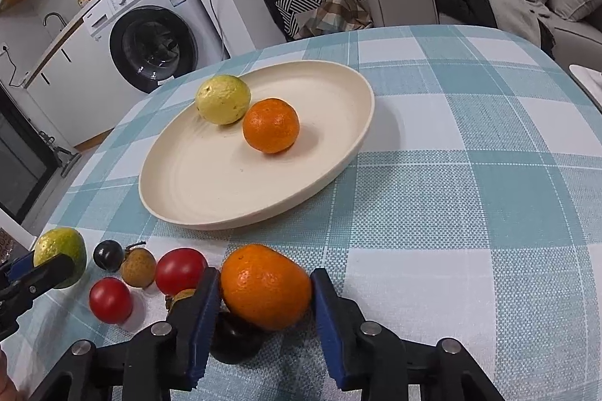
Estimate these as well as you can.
Would cropping away the right half of the photo leave the part of the cream plate seen at [202, 177] in it?
A. no B. yes
B
Should a planner that only sees the right half of the picture be able to grasp the cream plate seen at [202, 177]?
A. no B. yes
A
